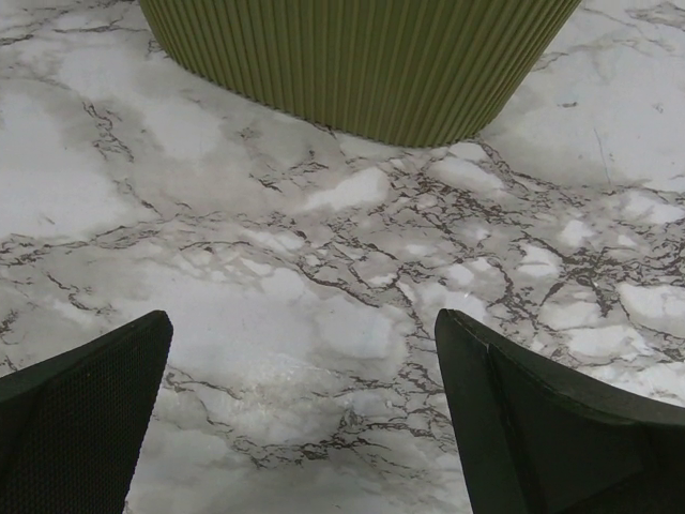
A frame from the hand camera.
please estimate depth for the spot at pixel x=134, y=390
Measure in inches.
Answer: 4.7
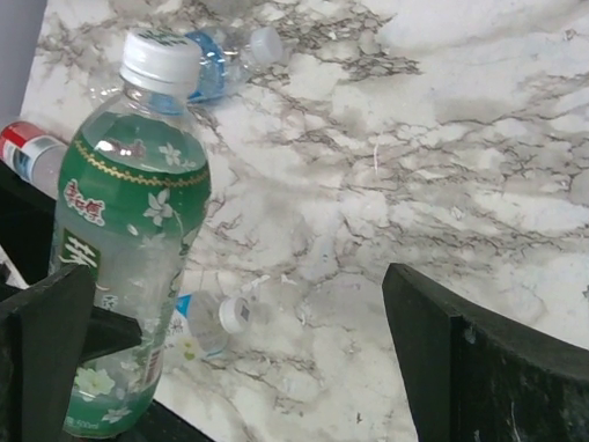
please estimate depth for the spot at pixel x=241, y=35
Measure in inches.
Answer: 19.7
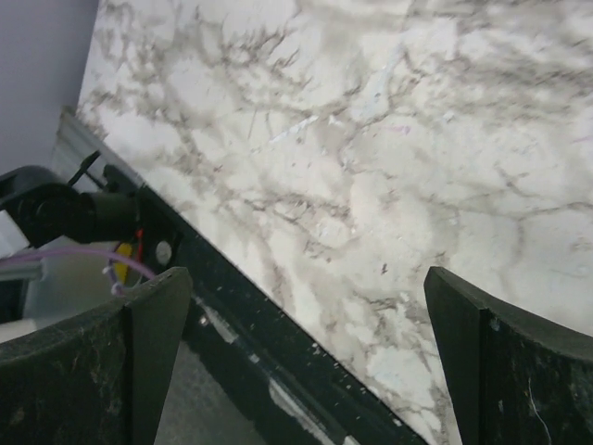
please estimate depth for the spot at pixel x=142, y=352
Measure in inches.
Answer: 4.4
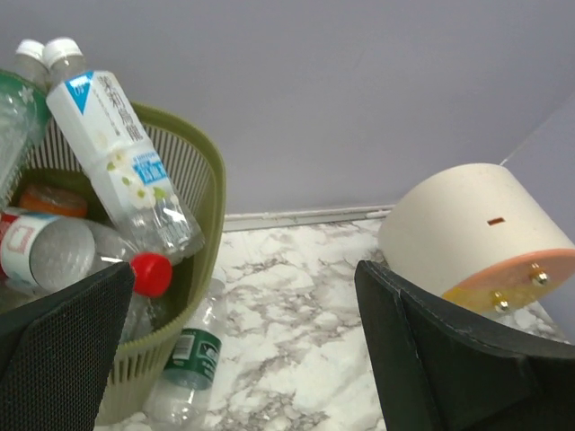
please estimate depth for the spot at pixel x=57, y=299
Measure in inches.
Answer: 3.9
